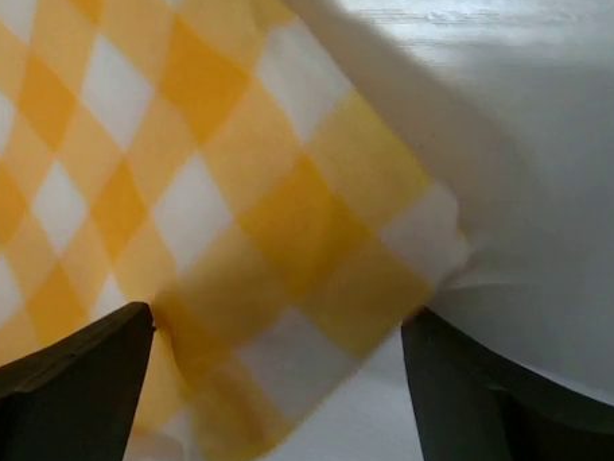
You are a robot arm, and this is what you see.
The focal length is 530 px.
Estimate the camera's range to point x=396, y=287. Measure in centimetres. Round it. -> Point x=396, y=287 sits 13 centimetres from the camera.
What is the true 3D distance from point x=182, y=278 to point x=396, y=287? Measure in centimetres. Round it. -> A straight line from point x=182, y=278 to point x=396, y=287 would be 6 centimetres long.
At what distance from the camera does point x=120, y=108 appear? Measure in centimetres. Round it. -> The camera is separated from point x=120, y=108 by 16 centimetres.
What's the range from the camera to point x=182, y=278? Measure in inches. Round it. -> Point x=182, y=278 is at a depth of 6 inches.
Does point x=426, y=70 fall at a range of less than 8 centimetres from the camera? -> Nope.
